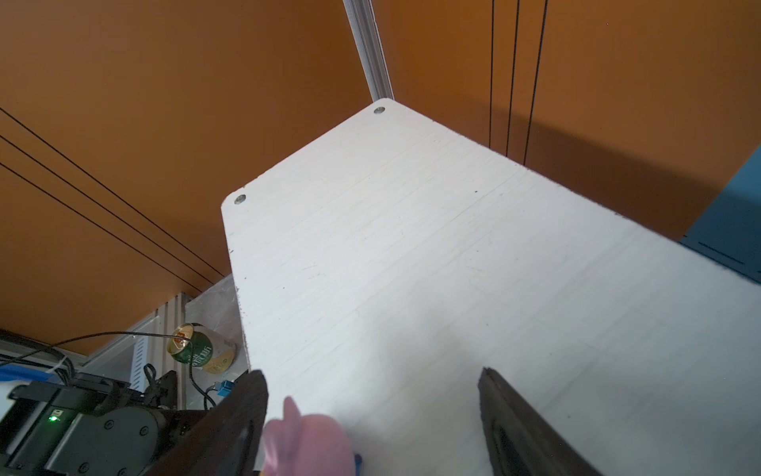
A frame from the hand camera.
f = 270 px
The lateral move that lines the hand up with the pink-hatted figurine is 0.8 inches to the left.
The camera is separated from the pink-hatted figurine by 3.1 inches.
